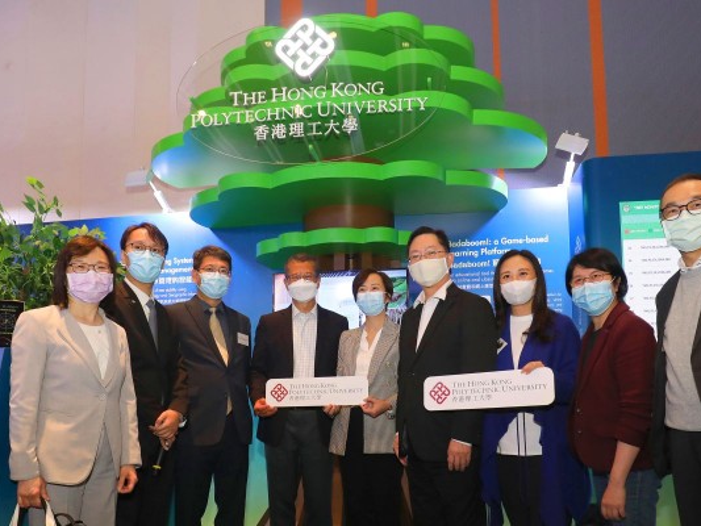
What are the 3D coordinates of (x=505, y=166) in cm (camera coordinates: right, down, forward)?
(123, -76, 539)

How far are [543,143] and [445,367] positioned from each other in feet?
8.72

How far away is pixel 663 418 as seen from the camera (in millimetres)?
2444

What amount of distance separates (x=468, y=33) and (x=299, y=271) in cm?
345

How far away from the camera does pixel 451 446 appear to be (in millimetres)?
2849

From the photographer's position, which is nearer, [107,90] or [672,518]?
[672,518]

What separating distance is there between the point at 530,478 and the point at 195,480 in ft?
5.42

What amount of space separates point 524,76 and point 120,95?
390cm

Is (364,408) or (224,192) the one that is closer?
(364,408)

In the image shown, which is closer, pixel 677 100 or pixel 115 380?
pixel 115 380

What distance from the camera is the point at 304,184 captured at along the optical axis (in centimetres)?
444

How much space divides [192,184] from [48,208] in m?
2.00

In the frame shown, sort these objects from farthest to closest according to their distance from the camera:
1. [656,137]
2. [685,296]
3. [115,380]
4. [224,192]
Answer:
[656,137], [224,192], [115,380], [685,296]

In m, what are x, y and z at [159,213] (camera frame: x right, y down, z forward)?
(-1.65, -0.43, 6.12)

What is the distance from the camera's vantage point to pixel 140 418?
3189 millimetres

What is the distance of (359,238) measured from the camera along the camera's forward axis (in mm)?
4573

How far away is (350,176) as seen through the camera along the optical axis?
14.1 feet

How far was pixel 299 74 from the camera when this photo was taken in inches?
123

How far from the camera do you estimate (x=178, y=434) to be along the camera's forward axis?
136 inches

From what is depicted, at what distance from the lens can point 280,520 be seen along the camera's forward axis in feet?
11.4

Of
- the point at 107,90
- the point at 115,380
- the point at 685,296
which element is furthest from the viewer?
the point at 107,90

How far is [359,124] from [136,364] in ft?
4.90

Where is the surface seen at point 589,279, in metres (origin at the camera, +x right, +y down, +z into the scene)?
(1.02, 0.07, 2.88)
